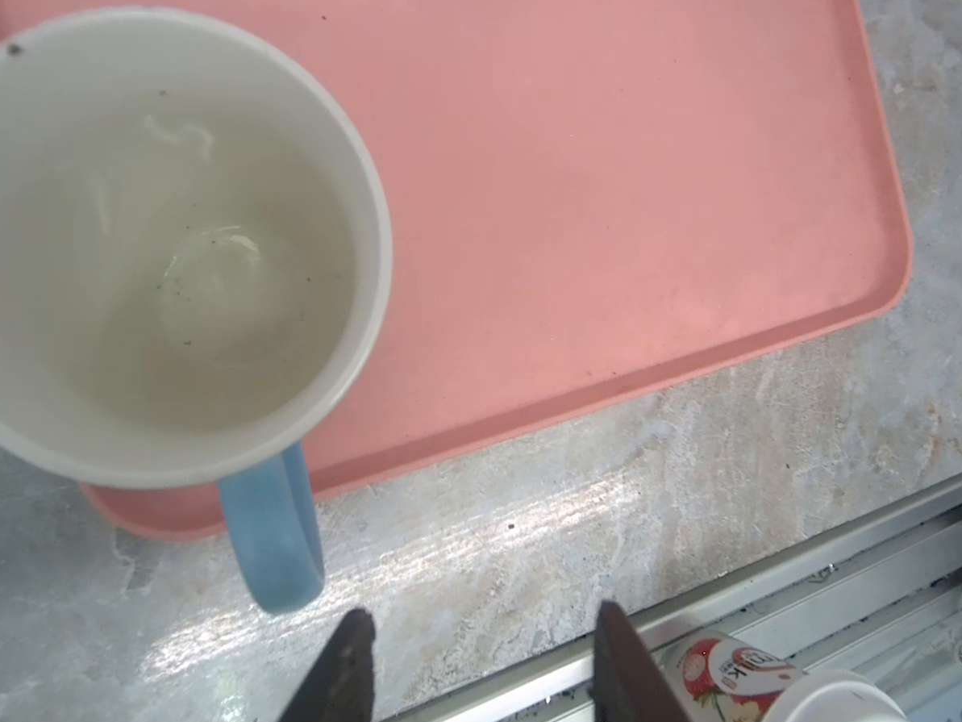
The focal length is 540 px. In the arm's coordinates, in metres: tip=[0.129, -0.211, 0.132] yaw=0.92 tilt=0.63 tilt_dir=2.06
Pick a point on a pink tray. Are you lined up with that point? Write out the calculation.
Pink tray: at (548, 82)
Where the gripper would land if lowered straight down: (387, 494)
Offset right in the picture ≈ 0.066 m
Offset up in the picture ≈ 0.159 m
Picture right, in the arm's axes = (cos(yaw), sin(yaw)) = (cos(0.92), sin(0.92)) = (0.606, 0.796)
Picture up, in the arm's axes = (-sin(yaw), cos(yaw)) = (-0.796, 0.606)
Move = offset right · picture right + offset up · picture up = 0.066 · (0.606, 0.796) + 0.159 · (-0.796, 0.606) = (-0.087, 0.149) m
Target = tip + move = (0.129, -0.211) + (-0.087, 0.149) = (0.042, -0.062) m
Distance to move = √((-0.087)² + 0.149²) = 0.173 m
Lined up (within 0.02 m)? 0.173 ≥ 0.02, so no
